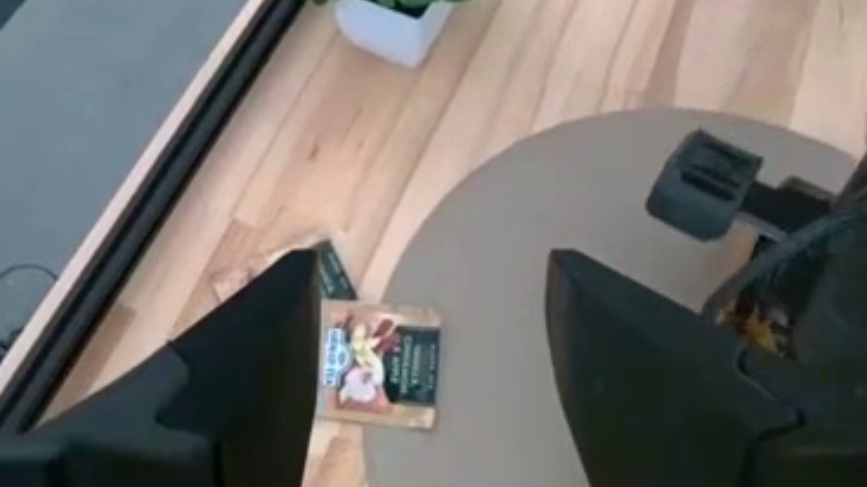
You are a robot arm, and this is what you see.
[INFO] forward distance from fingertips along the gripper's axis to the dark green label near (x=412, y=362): 265 mm
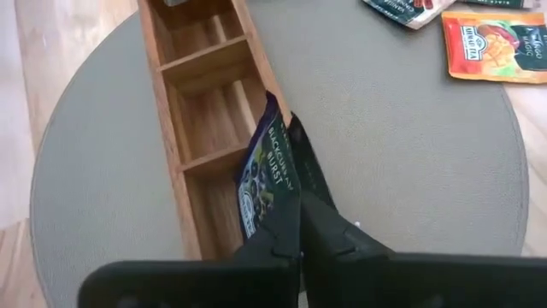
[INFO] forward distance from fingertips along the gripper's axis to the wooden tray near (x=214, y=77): 123 mm
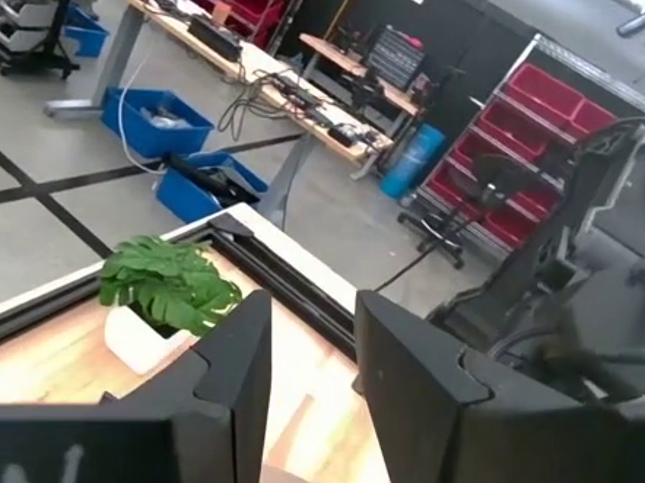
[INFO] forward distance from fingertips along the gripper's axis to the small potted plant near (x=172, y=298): 269 mm
